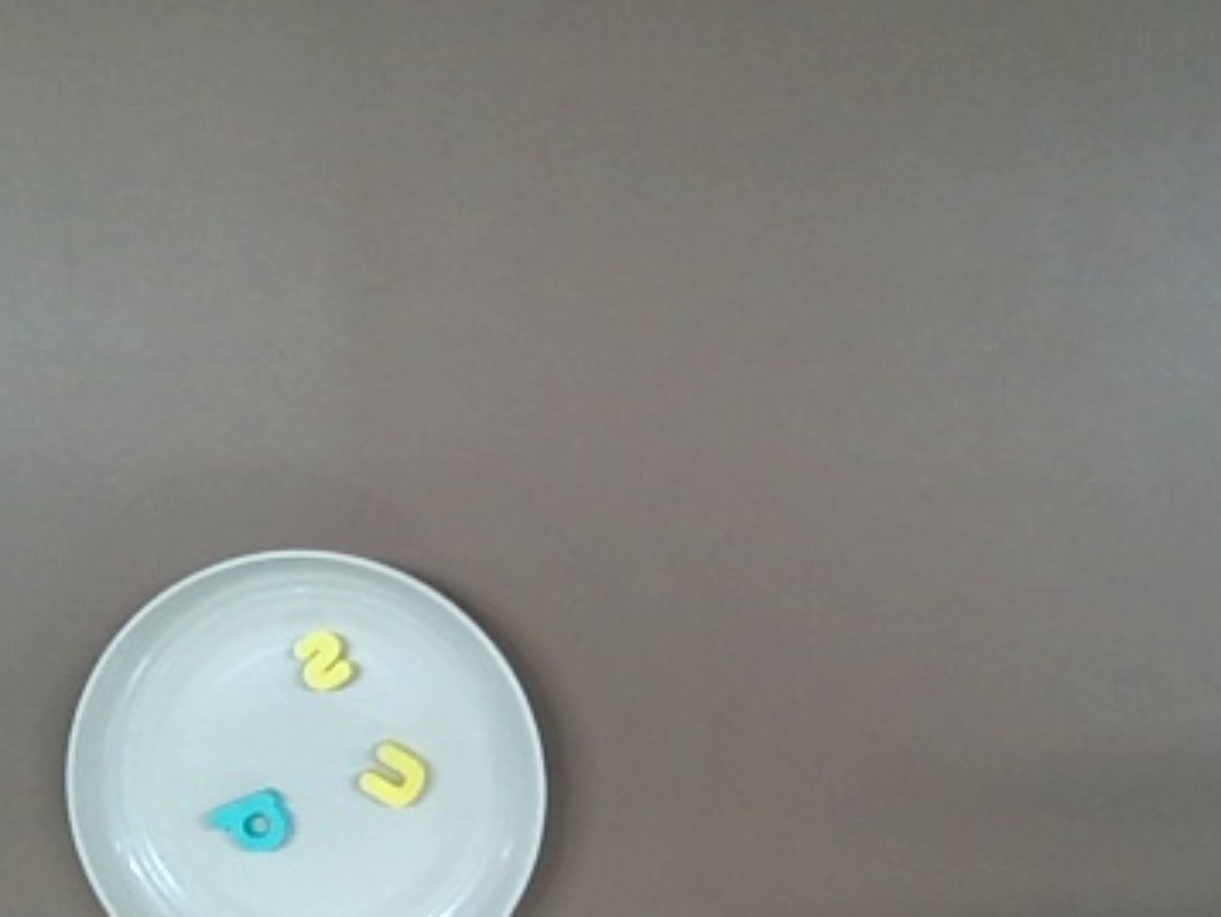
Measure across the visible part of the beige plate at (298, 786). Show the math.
Actual size ≈ 20.0 cm
Edge pixels: (66, 786), (545, 786)
Size in pixels = 545 - 66 = 479 px
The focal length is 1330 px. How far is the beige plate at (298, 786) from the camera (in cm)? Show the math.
Depth = focal length · actual size / size in pixels = 1330 · 20.0 / 479 = 55.5 cm
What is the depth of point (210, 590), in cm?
54.1
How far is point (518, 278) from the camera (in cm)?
54.2
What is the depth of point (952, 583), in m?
0.552
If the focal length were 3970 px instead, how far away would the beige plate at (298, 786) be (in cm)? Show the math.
Depth = focal length · actual size / size in pixels = 3970 · 20.0 / 479 = 165.8 cm
